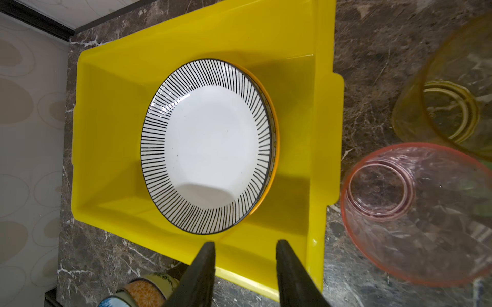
Query: Left/right offset of the pink cup at pixel (415, 212) with respect to the end effector, in mm?
Result: 176 to the right
Query: After going 50 millimetres forward, am I still short of the pink cup at pixel (415, 212)? True or false?
Result: true
